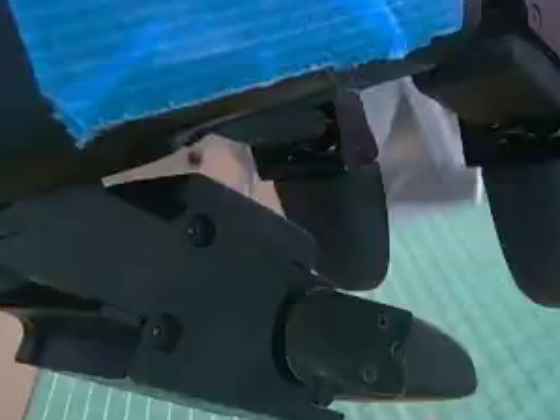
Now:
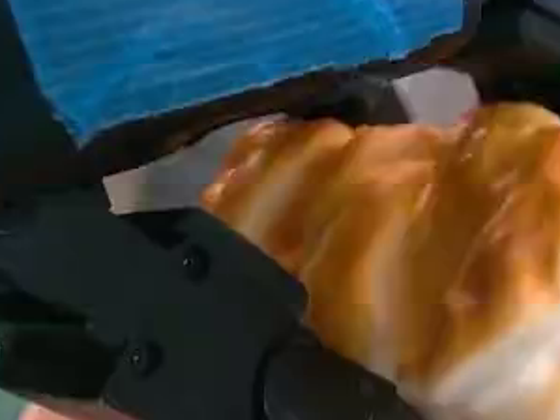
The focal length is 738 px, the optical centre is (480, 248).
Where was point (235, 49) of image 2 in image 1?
on the gripper
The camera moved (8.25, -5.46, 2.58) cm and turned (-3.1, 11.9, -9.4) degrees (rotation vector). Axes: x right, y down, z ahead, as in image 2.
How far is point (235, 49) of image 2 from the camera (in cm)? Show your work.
In image 1: it moves with the camera, so can't triangulate
Estimated depth ≈ 6.2 cm
